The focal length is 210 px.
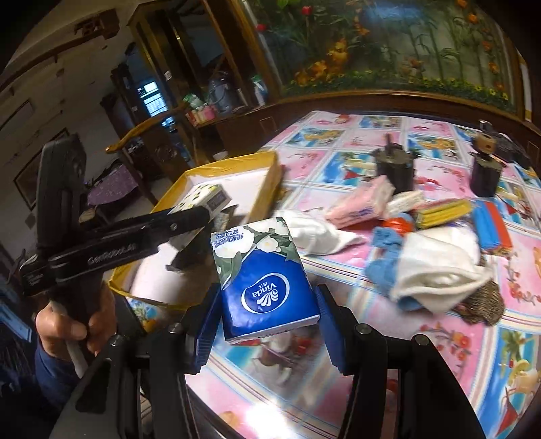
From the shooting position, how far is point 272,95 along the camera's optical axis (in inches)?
53.16

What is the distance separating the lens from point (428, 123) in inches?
15.78

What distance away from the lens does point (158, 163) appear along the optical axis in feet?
2.773

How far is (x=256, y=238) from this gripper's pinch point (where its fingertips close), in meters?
0.034

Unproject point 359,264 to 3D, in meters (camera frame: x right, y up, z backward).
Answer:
(0.099, -0.034, -0.206)

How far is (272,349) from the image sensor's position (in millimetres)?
171

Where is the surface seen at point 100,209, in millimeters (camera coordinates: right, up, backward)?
(-2863, 398, -2703)

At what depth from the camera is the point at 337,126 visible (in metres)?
0.525

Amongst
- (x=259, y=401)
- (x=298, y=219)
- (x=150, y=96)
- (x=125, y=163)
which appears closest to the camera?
(x=259, y=401)

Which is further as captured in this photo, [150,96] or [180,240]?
[150,96]

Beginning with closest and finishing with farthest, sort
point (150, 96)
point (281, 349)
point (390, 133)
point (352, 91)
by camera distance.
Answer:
point (281, 349)
point (390, 133)
point (352, 91)
point (150, 96)

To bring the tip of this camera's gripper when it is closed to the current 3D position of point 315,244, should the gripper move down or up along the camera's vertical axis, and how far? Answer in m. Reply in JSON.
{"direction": "up", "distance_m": 0.025}

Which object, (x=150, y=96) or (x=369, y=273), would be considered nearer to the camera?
(x=369, y=273)

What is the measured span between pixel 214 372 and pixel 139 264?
0.259 meters

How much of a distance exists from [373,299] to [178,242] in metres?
0.190

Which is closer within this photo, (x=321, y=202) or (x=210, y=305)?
(x=210, y=305)

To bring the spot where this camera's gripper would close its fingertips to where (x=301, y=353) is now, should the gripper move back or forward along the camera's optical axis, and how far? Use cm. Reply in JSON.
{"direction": "forward", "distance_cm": 3.0}

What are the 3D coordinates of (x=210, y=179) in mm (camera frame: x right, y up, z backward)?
(-130, 125, -460)

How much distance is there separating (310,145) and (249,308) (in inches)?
18.29

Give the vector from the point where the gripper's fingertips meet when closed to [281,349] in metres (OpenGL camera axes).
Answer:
(0.012, -0.070, -0.040)

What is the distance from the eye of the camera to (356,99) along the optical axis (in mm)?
1021

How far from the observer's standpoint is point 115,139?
3.299 m

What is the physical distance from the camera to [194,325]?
0.076 m

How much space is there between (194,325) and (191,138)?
2.346m

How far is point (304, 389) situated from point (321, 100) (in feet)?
4.908

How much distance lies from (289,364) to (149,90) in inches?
174.61

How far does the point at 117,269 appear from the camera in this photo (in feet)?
0.903
